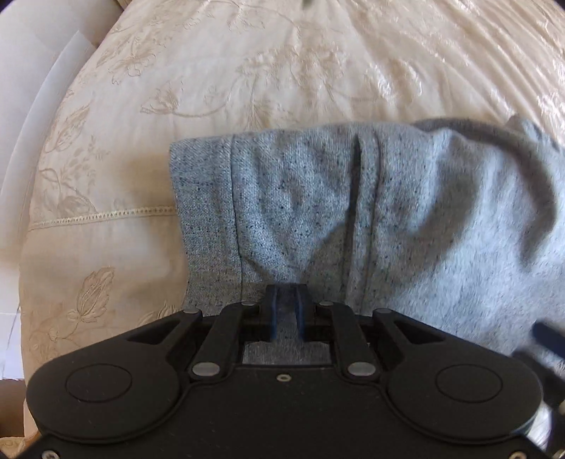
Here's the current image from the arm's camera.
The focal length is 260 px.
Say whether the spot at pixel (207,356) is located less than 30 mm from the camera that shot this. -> No.
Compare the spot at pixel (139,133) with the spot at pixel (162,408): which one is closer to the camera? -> It's the spot at pixel (162,408).
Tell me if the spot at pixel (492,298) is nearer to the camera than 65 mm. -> No.
